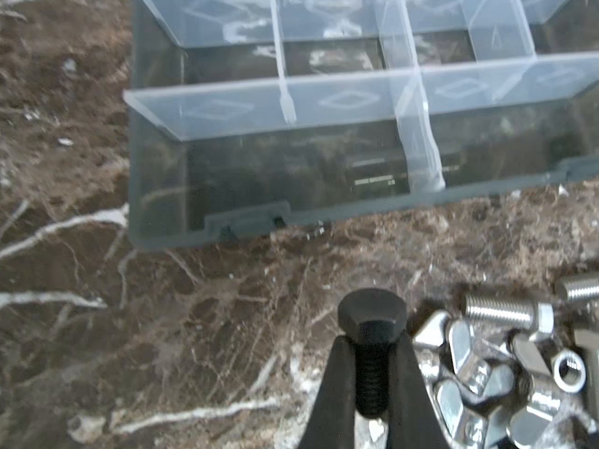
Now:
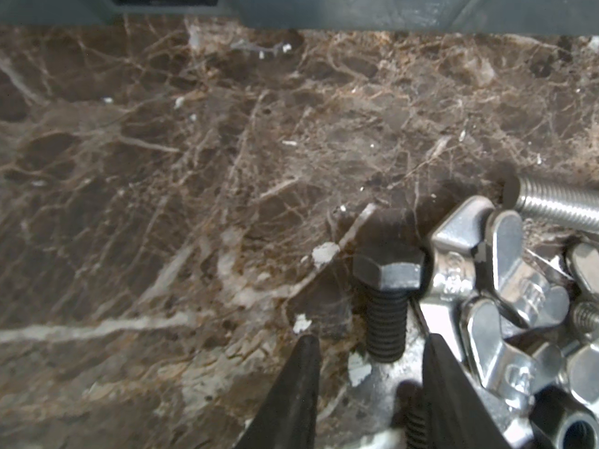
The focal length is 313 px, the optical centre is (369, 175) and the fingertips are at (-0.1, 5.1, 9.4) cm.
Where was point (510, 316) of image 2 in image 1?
[467, 390]
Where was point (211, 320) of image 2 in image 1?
[288, 400]
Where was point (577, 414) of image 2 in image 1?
out of view
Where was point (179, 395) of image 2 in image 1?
out of view
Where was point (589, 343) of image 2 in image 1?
[526, 406]
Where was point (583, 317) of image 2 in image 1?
[525, 387]
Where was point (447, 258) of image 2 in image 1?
[421, 353]
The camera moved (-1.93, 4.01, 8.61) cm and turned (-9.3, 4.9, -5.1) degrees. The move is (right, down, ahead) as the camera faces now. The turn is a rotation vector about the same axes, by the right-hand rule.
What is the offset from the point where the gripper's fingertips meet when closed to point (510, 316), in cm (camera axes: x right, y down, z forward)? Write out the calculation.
Match in image 1: (467, 390)
Lens distortion: small
Corrected for the turn = (467, 390) rotated by (9.3, -4.9, 5.1) degrees = (416, 325)
Parallax in x = 416 - 510 = -94 px
Pixels from centre = 416 - 369 = 47 px
Depth = (focal length * move right - pixels from centre * move ahead) / parallax = (313 * (-1.93) - 47 * 8.61) / (-94) = (-604.09 - 404.67) / (-94) = -1008.76 / (-94) = 10.7 cm
Right of the camera: about 4.8 cm
Down from the camera: about 4.5 cm
Offset = (right, down, depth) - fingertips = (4.8, 4.5, 10.7) - (-0.1, 5.1, 9.4) = (4.9, -0.6, 1.3) cm
If I closed now, would that point be between the fingertips? maybe
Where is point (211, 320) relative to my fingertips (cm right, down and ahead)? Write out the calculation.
Match in image 1: (288, 400)
Lens distortion: small
Corrected for the turn = (288, 400) rotated by (9.3, -4.9, 5.1) degrees = (251, 327)
Parallax in x = 251 - 211 = 40 px
Pixels from centre = 251 - 369 = -118 px
Depth = (focal length * move right - pixels from centre * move ahead) / parallax = (313 * (-1.93) - (-118) * 8.61) / 40 = (-604.09 - (-1015.98)) / 40 = 411.89 / 40 = 10.3 cm
Right of the camera: about -5.2 cm
Down from the camera: about 4.5 cm
Offset = (right, down, depth) - fingertips = (-5.2, 4.5, 10.3) - (-0.1, 5.1, 9.4) = (-5.1, -0.6, 0.9) cm
If I closed now, would that point be between the fingertips? no
